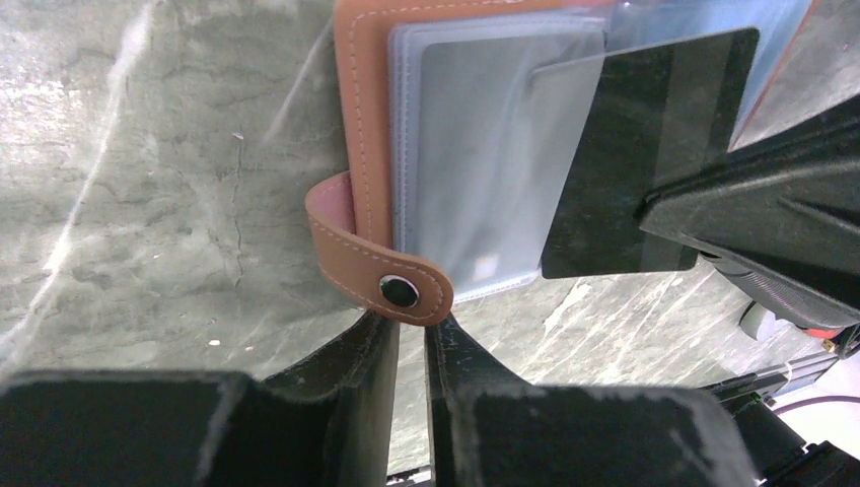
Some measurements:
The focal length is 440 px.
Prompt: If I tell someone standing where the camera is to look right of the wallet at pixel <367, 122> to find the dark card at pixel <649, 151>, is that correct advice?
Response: yes

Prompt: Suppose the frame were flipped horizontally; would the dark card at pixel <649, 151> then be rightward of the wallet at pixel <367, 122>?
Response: no

